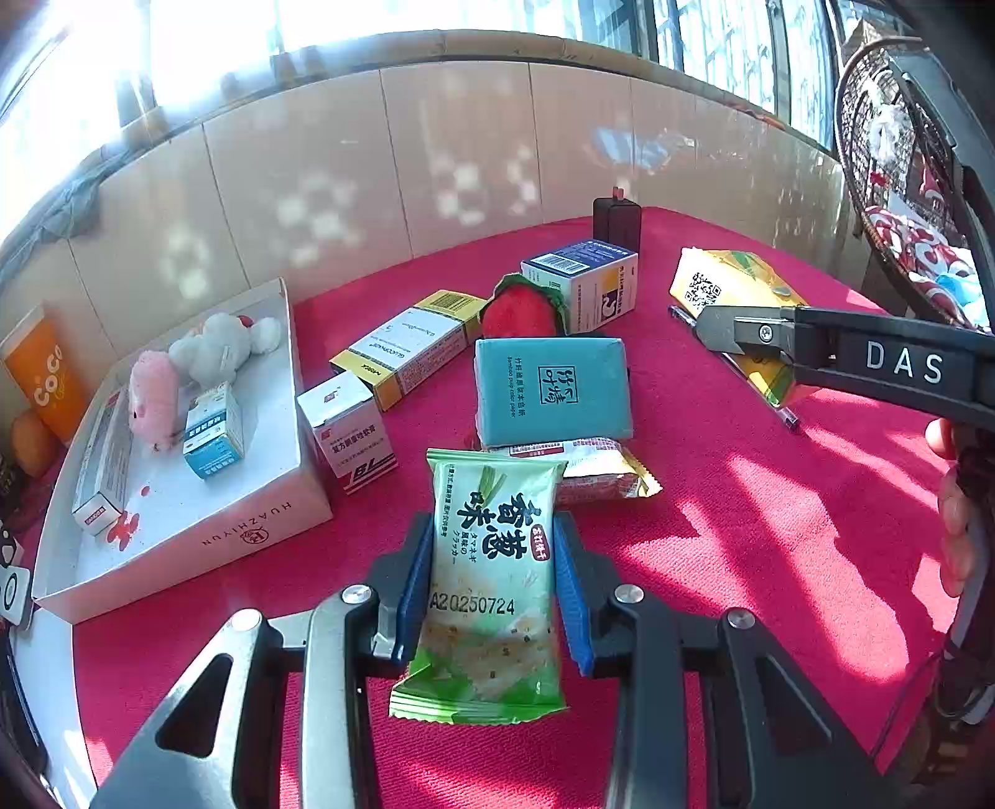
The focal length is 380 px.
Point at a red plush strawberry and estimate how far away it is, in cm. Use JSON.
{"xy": [519, 310], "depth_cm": 22.6}
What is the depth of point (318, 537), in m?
0.173
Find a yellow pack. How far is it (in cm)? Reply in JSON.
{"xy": [727, 287], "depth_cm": 12.3}
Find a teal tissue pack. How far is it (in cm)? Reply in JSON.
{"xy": [553, 391], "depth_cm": 17.4}
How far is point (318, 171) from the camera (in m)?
0.316
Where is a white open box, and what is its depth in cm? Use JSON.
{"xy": [248, 516], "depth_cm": 14.6}
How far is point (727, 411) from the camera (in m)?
0.205
